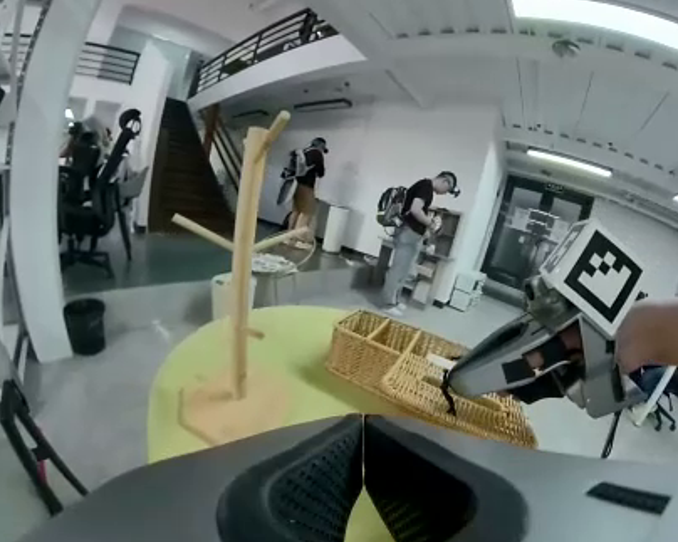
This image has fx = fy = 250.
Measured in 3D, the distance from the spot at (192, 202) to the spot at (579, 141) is 18.9 ft.
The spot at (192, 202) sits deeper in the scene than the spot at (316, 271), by 2.8 ft.
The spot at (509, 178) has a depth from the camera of 14.6 ft.
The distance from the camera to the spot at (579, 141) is 8.2 ft.
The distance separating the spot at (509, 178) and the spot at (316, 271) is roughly 14.9 ft.
